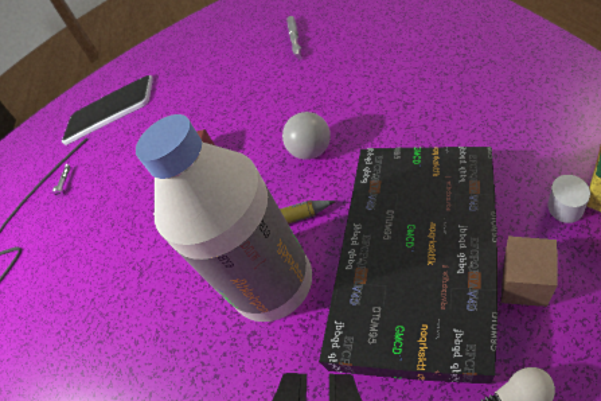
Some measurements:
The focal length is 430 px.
How far is the bulb @ (515, 398) displaced sideways from the gripper fingers? A rough figure will do. Reply in plain English.
Answer: Estimate: 101 mm right.
Could you estimate how far the box @ (417, 268) is from the camera? A rough figure will do. Reply in plain English.
Answer: Looks like 253 mm.
Which direction, up or down in its own view, must the hand go to point right at the bulb @ (515, 398)? Reply in plain English.
Answer: The gripper should go down.
Horizontally speaking, is the cap @ (568, 198) right of the tool tip?
Answer: Yes
How far left/right, up/down and in/out from the fingertips is the bottle @ (223, 221)? A rough figure will do. Reply in plain English.
Answer: It needs 46 mm left, 19 mm up and 83 mm forward.
Which way, and how far, should the hand shift sideways to be centered on the block @ (529, 271)? A rough figure will do. Reply in plain English.
Answer: For the block @ (529, 271): 119 mm right.
